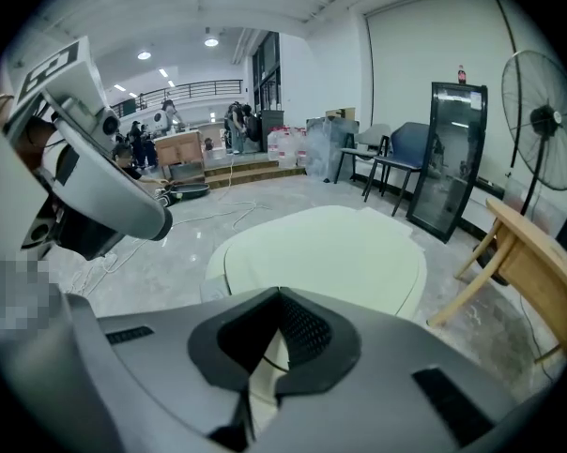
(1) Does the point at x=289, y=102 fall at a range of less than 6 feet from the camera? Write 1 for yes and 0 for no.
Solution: 0
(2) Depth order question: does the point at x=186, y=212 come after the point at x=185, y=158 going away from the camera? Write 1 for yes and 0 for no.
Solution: 0
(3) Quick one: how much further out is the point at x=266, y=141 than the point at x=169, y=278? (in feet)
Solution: 6.6 feet.
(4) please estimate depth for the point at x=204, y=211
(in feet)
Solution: 3.8 feet.
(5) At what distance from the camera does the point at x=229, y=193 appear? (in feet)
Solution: 4.9 feet.
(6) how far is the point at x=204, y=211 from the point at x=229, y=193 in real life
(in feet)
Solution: 1.4 feet.
